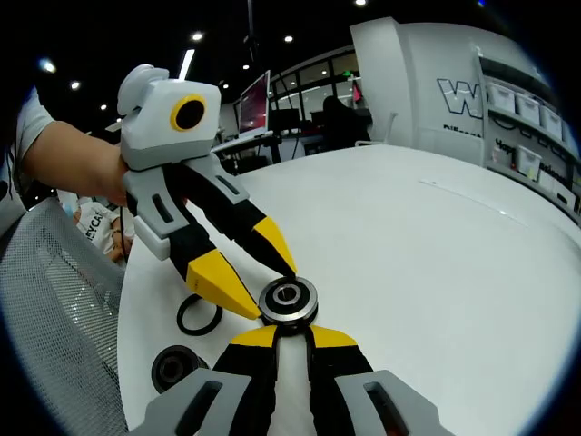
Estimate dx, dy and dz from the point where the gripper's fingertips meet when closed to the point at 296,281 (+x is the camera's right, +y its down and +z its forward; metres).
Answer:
(-0.001, -0.027, 0.007)

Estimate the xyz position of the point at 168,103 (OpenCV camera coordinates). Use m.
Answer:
(-0.076, -0.078, 0.079)

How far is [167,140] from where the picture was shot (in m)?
0.095

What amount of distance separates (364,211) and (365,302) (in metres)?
0.156

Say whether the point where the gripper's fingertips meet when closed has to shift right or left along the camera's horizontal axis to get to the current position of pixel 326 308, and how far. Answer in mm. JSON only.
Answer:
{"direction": "right", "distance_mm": 21}

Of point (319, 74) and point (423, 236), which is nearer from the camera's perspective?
point (423, 236)

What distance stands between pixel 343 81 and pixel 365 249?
3643 millimetres

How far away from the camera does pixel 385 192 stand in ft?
1.018

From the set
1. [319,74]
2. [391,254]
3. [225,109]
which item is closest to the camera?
[391,254]

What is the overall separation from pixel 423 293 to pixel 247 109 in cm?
84.2

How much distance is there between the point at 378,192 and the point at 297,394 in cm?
31.9

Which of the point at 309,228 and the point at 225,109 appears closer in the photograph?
the point at 309,228

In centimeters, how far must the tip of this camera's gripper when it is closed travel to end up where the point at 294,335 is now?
1.4

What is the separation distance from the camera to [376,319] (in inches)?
4.64

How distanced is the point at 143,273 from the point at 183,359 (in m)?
0.165

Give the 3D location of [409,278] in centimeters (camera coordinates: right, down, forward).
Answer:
(10.3, 4.1, 14.3)

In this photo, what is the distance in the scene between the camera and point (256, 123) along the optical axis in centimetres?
61.0

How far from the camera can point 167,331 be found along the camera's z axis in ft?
0.399

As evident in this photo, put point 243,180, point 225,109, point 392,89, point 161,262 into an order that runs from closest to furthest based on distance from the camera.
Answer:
point 161,262 → point 243,180 → point 392,89 → point 225,109

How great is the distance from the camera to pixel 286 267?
0.439ft

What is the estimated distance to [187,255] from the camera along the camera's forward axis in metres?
0.095

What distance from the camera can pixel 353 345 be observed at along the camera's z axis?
0.079 metres

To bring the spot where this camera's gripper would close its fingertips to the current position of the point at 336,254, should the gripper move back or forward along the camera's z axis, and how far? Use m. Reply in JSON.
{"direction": "forward", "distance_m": 0.061}

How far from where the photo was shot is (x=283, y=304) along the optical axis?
0.365ft

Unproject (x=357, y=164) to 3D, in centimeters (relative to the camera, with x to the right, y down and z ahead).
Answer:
(18.4, -18.9, 50.5)

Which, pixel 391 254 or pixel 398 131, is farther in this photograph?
pixel 398 131
